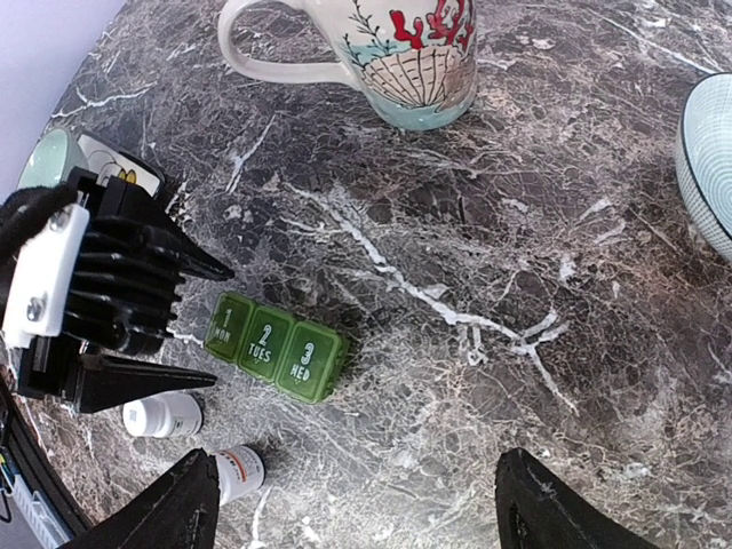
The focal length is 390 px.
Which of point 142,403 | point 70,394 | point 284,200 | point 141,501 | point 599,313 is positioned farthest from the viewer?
point 284,200

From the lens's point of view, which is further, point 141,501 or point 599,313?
point 599,313

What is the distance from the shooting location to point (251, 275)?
0.258 meters

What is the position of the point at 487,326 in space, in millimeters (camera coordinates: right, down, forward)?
(71, 27, 202)

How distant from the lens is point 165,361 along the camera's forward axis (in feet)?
0.882

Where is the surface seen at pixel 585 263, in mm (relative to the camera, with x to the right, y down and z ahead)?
(126, -7, 190)

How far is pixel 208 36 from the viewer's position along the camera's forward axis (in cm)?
34.7

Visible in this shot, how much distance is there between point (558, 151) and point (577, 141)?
15mm

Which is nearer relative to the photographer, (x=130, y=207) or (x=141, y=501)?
(x=141, y=501)

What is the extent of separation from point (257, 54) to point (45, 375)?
0.307m

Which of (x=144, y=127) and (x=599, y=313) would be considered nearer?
(x=599, y=313)

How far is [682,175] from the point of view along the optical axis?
0.457 ft

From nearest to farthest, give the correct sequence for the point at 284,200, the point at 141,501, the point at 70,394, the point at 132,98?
1. the point at 141,501
2. the point at 70,394
3. the point at 284,200
4. the point at 132,98

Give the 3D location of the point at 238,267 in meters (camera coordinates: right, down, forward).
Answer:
(-0.080, -0.006, 0.263)

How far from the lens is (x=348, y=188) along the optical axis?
0.812 ft

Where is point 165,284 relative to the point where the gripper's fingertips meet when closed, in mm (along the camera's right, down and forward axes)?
(-51, -50, 2)

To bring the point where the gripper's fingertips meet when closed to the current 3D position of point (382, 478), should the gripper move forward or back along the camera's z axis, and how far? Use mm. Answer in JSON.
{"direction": "forward", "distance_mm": 108}

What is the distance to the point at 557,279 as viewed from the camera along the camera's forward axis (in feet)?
0.636

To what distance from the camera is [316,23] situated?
0.540 ft

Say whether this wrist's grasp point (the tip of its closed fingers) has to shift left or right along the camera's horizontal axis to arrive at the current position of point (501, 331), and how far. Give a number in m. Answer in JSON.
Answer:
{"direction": "right", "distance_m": 0.078}

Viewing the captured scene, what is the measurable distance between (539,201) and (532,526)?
17.8 centimetres

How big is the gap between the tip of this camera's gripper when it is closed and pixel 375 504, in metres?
0.132

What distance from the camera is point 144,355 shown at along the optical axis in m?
0.092

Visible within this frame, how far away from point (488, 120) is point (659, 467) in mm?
230

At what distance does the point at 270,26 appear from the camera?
0.314 m

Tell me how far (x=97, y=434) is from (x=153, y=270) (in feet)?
0.984

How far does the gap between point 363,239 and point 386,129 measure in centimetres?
7.7
